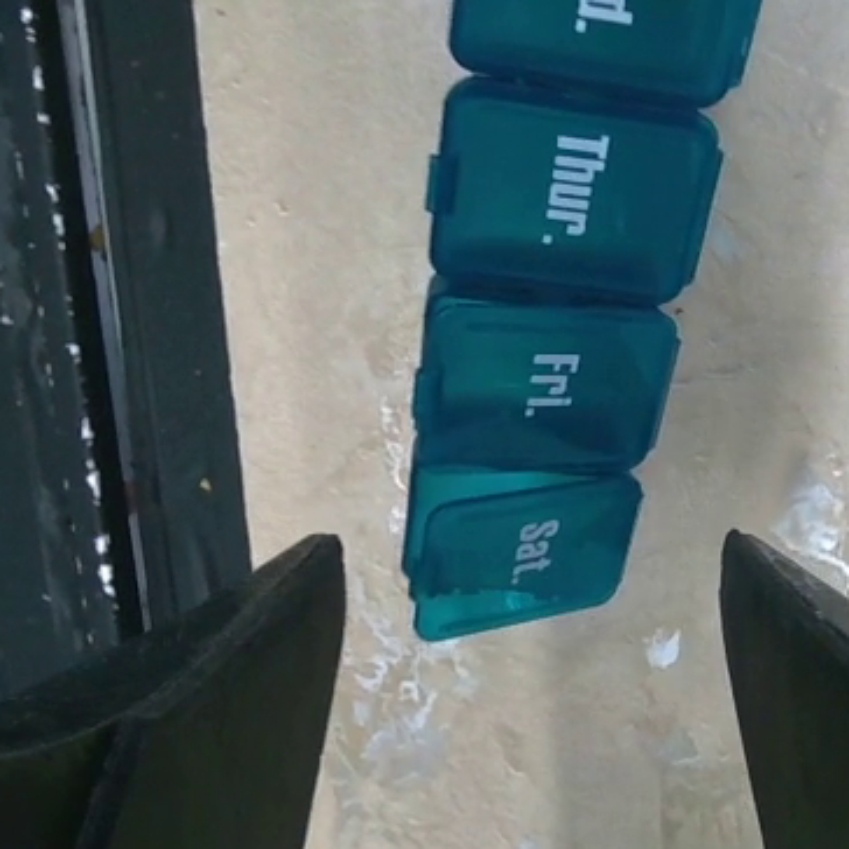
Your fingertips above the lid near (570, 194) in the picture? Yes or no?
no
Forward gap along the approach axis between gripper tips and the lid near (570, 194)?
0.03 m
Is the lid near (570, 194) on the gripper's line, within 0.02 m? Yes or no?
no
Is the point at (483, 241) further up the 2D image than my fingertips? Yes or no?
yes
